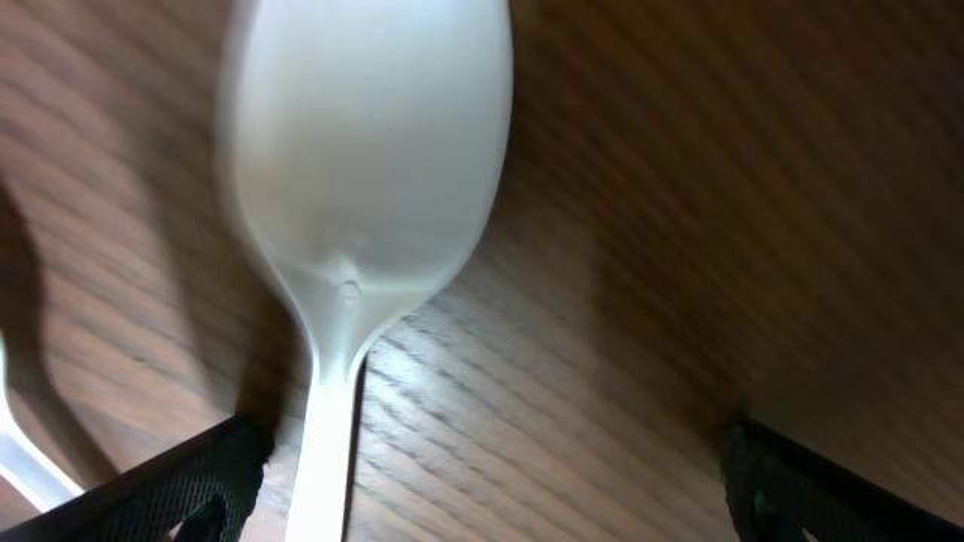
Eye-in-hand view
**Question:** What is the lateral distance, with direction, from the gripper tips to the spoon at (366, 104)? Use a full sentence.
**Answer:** The side-to-side move that centers the gripper on the spoon at (366, 104) is 1.6 centimetres left.

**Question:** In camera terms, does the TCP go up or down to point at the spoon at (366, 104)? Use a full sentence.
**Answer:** For the fingers to point right at the spoon at (366, 104), the wrist-cam view says move up.

